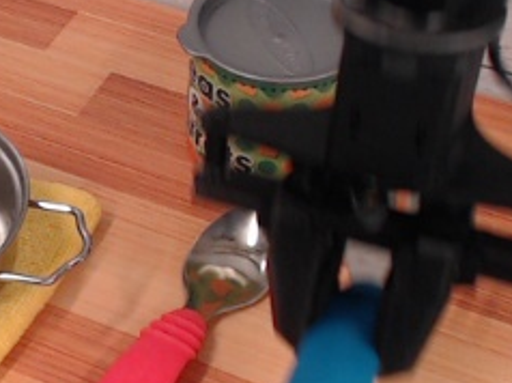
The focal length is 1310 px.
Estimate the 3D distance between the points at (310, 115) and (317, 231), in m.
0.032
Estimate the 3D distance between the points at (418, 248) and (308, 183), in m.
0.033
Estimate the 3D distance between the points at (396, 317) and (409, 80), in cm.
7.0
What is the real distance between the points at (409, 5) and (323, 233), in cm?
7.2
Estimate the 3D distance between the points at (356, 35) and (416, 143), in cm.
3.4
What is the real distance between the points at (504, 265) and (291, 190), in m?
0.057
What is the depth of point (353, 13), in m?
0.303
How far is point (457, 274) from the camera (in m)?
0.333
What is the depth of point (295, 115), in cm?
35.0
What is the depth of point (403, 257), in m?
0.339
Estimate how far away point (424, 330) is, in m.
0.346
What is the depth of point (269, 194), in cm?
35.5
